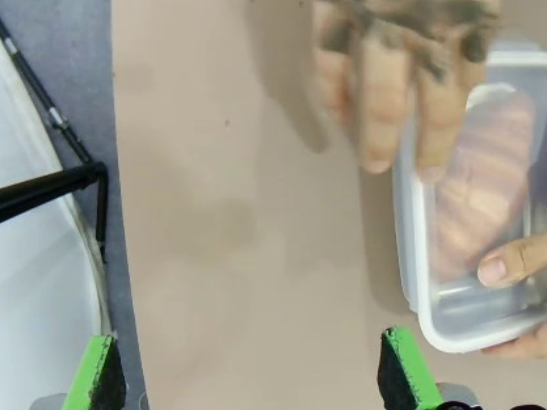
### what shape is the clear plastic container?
rectangular with rounded corners

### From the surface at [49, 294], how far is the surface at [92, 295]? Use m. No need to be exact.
0.16

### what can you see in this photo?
a hand with dark smudges, another hand holding a clear plastic container with a brown striped item, a tan surface, a white object with black rods on the left, and green and black gripper tips.

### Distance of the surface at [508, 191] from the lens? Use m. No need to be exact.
0.30

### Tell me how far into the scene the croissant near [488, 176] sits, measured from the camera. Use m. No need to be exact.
0.29

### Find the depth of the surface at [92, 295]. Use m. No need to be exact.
1.02

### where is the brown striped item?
in the clear plastic container

